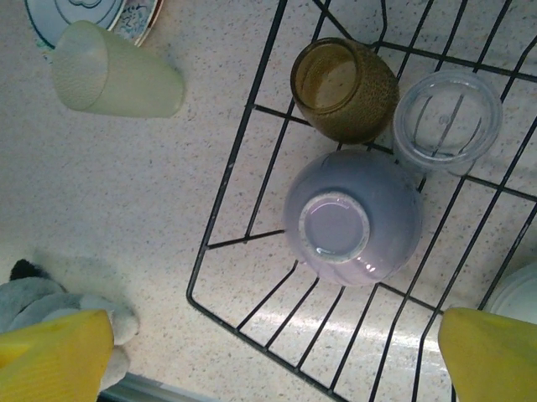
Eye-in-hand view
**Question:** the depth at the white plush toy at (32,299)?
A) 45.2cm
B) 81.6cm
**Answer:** A)

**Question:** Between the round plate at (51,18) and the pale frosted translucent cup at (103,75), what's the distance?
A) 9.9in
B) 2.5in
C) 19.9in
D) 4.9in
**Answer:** A)

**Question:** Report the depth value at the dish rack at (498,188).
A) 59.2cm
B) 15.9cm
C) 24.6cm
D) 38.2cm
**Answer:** C)

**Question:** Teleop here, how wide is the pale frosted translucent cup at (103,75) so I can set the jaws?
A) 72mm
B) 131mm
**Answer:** A)

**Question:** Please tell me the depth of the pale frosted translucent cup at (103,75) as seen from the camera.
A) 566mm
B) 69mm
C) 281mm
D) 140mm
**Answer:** C)

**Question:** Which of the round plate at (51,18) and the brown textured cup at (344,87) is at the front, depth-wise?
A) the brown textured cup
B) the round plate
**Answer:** A)

